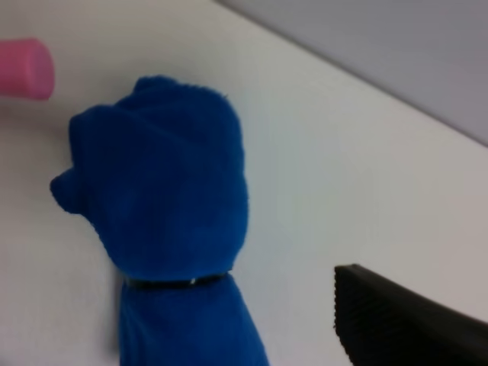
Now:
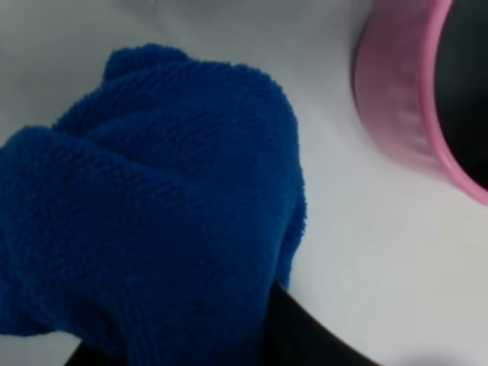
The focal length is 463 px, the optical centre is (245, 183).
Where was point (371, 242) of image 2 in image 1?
out of view
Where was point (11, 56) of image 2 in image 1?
out of view
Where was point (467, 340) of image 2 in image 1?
out of view
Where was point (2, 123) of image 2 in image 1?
out of view
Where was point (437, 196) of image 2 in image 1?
out of view
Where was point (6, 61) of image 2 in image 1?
out of view
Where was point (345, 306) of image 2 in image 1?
out of view
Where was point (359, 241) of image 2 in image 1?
out of view
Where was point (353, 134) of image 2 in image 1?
out of view
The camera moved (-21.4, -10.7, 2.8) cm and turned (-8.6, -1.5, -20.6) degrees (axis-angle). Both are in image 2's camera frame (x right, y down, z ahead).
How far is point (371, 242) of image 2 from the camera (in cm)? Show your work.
Same point in image 1: out of view, so can't triangulate
Depth by eye ≈ 14.7 cm
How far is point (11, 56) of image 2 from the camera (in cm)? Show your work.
Same point in image 1: out of view, so can't triangulate
Depth by eye ≈ 12.9 cm
